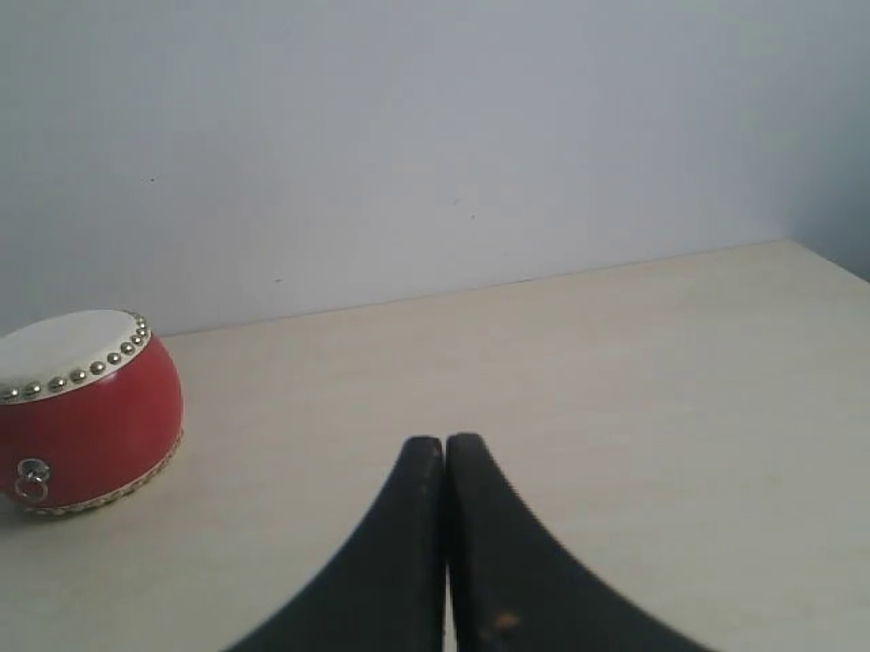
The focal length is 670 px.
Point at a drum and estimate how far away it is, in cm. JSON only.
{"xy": [86, 408], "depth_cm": 42.8}
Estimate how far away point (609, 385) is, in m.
0.519
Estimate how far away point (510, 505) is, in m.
0.091
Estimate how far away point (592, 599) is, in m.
0.069
